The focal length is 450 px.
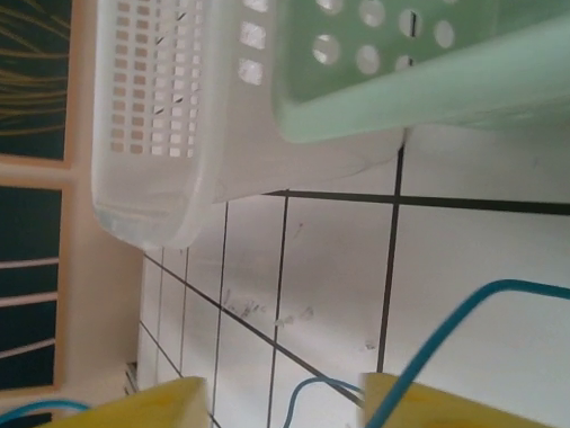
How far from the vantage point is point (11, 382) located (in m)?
0.641

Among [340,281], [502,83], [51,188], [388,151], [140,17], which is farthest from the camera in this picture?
[51,188]

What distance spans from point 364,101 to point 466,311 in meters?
0.104

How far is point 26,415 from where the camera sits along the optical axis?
0.654 m

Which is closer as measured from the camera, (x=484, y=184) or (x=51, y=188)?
(x=484, y=184)

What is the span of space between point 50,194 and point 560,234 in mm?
674

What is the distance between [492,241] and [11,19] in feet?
2.306

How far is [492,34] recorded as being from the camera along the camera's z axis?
0.161 meters

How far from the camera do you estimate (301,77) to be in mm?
135

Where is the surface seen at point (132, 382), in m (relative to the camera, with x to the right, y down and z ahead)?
(-0.240, 0.264, 0.680)

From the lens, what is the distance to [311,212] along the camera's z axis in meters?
0.263

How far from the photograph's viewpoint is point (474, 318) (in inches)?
6.42

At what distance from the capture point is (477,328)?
16.2cm

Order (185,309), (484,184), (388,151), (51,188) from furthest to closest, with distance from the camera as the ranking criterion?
(51,188), (185,309), (388,151), (484,184)

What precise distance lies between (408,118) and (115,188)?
10.96 inches

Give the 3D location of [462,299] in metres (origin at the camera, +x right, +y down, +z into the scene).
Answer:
(0.067, 0.032, 0.168)

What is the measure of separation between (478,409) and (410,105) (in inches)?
2.16

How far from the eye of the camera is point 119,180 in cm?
32.7

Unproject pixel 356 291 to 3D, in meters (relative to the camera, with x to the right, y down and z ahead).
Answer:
(0.036, 0.039, 0.223)

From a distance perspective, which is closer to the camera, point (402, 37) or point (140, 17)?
point (402, 37)

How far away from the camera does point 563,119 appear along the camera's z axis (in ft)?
0.457

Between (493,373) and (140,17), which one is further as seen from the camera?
(140,17)

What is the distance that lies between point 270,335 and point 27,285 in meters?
0.510
